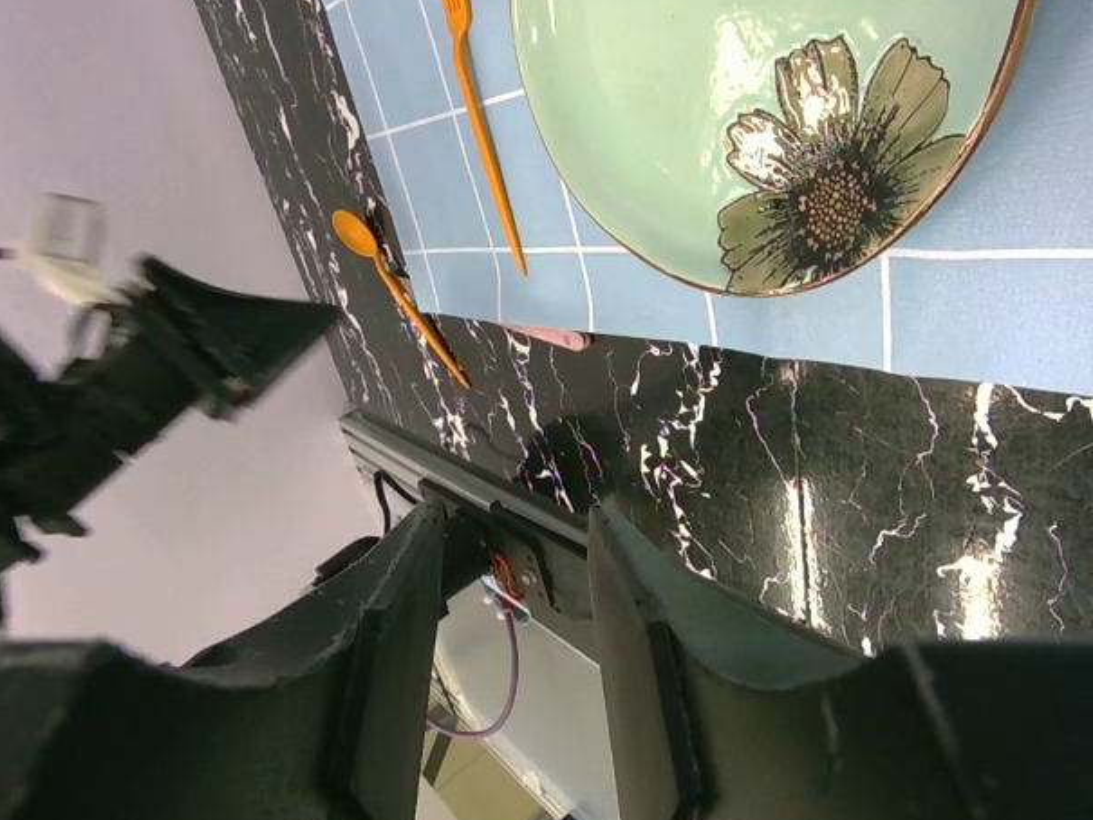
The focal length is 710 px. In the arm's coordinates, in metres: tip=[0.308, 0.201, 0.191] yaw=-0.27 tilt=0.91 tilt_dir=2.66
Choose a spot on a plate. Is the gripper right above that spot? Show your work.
Plate: at (754, 132)
Spot straight below the gripper: (936, 258)
Gap right in the picture ≈ -0.073 m
Gap up in the picture ≈ 0.024 m
Picture right, in the arm's axes = (cos(yaw), sin(yaw)) = (cos(-0.27), sin(-0.27)) = (0.964, -0.267)
Picture up, in the arm's axes = (-sin(yaw), cos(yaw)) = (0.267, 0.964)
Move = gap right × picture right + gap up × picture up = -0.073 × (0.964, -0.267) + 0.024 × (0.267, 0.964) = (-0.064, 0.043) m
New position = tip + move = (0.308, 0.201) + (-0.064, 0.043) = (0.244, 0.244) m
Length of the move = √((-0.064)² + 0.043²) = 0.077 m
Lined up (within 0.02 m)? 0.077 ≥ 0.02, so no
